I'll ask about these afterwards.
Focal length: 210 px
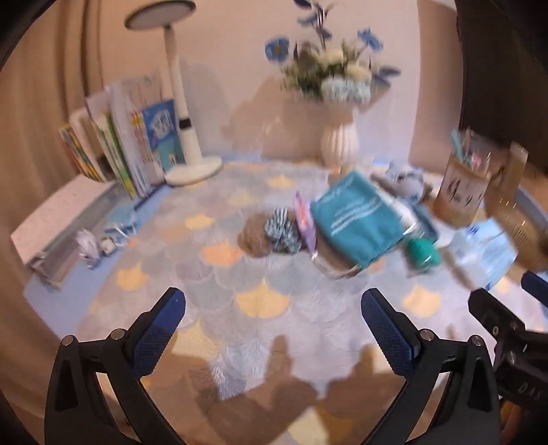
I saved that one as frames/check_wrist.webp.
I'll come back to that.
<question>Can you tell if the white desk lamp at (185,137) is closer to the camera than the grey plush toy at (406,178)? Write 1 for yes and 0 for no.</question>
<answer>0</answer>
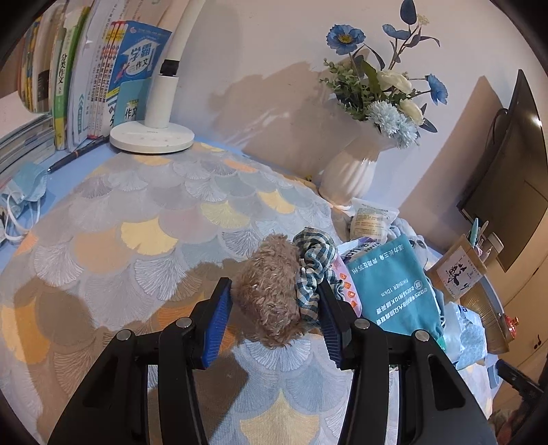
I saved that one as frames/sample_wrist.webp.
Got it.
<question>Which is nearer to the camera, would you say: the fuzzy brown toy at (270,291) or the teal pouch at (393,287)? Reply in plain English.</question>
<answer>It's the fuzzy brown toy.</answer>
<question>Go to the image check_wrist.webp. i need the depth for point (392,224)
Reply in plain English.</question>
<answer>22.8 centimeters or so.</answer>
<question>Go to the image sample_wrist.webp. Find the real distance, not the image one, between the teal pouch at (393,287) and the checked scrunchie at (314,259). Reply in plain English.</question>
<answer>It's about 11.4 centimeters.</answer>
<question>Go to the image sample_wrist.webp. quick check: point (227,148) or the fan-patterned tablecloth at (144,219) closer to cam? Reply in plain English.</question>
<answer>That's the fan-patterned tablecloth at (144,219).</answer>
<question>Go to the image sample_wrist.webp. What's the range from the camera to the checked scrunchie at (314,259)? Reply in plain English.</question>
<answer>Estimated at 11.6 centimeters.</answer>
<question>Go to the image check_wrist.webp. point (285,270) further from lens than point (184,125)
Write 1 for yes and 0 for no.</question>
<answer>0</answer>
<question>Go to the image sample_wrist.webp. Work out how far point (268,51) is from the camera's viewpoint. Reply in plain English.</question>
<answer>It's roughly 28.4 centimeters from the lens.</answer>
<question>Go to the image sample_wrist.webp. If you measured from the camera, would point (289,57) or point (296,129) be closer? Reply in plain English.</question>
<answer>The nearer one is point (289,57).</answer>
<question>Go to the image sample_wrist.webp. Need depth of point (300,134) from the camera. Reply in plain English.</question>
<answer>39.2 centimeters, roughly.</answer>
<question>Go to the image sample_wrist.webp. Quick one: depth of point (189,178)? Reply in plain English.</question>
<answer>Roughly 24.9 centimeters.</answer>
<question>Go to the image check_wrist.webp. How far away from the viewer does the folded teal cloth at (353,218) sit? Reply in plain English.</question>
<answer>25.0 centimeters from the camera.</answer>
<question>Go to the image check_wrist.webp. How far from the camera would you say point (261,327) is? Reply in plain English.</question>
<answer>Estimated at 19.9 centimeters.</answer>
